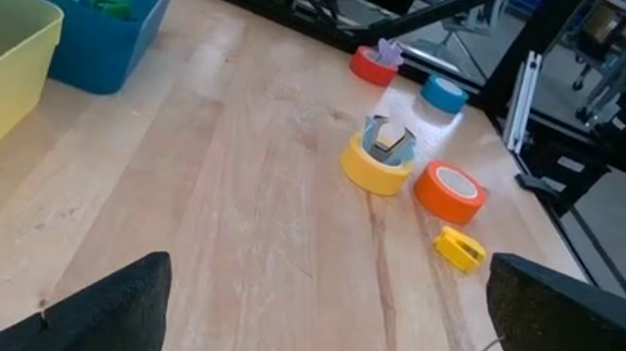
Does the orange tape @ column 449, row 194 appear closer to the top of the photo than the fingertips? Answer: yes
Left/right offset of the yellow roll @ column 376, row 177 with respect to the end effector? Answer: 7.1 cm to the right
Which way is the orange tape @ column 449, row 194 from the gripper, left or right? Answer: right
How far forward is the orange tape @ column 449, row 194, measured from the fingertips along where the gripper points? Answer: around 30.1 cm
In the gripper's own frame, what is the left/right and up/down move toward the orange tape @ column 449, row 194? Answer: 13.9 cm to the right, 9.8 cm down
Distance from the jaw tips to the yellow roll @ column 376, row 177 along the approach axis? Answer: around 29.5 cm
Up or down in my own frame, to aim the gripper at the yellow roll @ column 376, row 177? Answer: down
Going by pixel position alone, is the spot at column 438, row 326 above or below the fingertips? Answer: below
